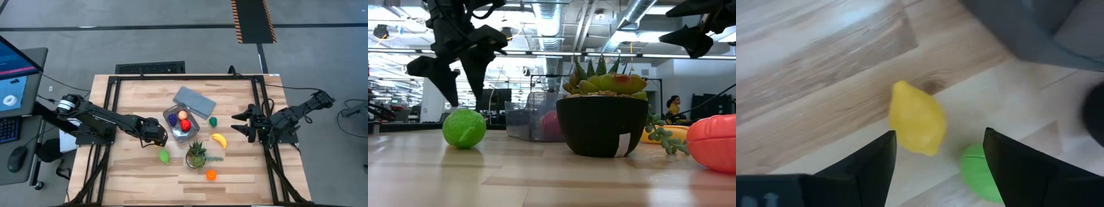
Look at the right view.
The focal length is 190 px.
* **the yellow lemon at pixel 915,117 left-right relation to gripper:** left
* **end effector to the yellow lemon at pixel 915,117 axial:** 1.0 inches
